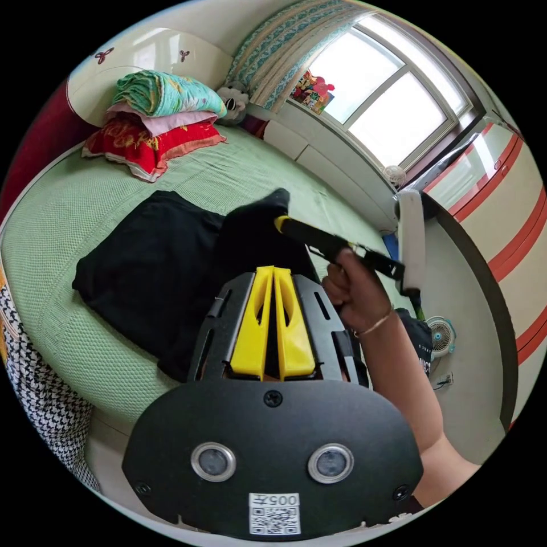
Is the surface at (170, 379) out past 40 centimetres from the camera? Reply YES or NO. NO
